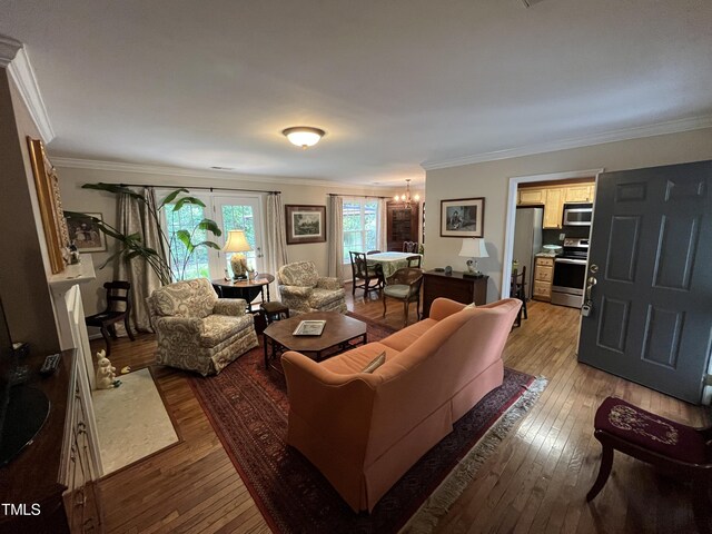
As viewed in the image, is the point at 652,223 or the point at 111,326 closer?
the point at 652,223

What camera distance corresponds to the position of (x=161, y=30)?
1299mm

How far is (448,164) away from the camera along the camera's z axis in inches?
167

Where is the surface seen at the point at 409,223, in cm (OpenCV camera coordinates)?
(146, -119, 791)

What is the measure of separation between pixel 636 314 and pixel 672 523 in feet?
5.80

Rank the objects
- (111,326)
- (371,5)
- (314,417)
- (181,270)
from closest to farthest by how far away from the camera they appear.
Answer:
(371,5) → (314,417) → (111,326) → (181,270)

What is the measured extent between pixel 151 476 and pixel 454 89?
3.19 meters

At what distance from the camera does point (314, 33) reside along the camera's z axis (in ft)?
4.41

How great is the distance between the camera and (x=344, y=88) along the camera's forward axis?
1.89 meters

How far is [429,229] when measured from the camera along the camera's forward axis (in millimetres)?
4648

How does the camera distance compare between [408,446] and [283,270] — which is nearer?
[408,446]

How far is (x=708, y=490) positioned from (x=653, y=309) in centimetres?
174

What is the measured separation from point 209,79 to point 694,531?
362 centimetres

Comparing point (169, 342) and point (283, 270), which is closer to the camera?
point (169, 342)

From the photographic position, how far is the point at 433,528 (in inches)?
60.8

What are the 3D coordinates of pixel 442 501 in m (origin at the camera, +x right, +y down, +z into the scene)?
(0.50, 1.36, 1.69)

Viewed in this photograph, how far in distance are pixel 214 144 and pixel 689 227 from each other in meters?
4.45

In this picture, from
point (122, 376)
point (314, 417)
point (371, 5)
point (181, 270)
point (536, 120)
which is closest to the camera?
point (371, 5)

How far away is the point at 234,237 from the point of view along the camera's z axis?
436 centimetres

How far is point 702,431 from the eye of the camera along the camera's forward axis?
163 cm

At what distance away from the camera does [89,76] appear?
169 centimetres

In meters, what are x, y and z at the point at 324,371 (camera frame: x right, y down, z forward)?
(-0.18, 0.59, 1.66)

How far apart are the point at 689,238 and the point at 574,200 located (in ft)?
9.70
